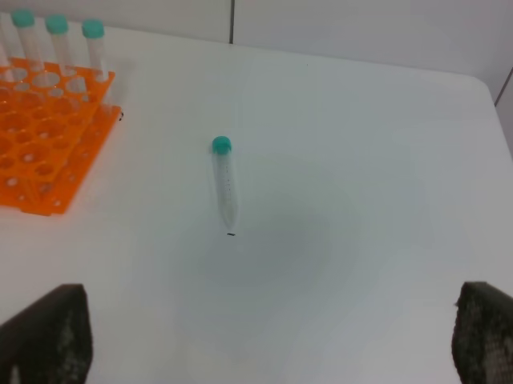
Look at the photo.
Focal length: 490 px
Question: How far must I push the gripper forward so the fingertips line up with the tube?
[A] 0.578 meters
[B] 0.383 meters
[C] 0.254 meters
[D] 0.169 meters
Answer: B

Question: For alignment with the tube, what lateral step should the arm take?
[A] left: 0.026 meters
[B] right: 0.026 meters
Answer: A

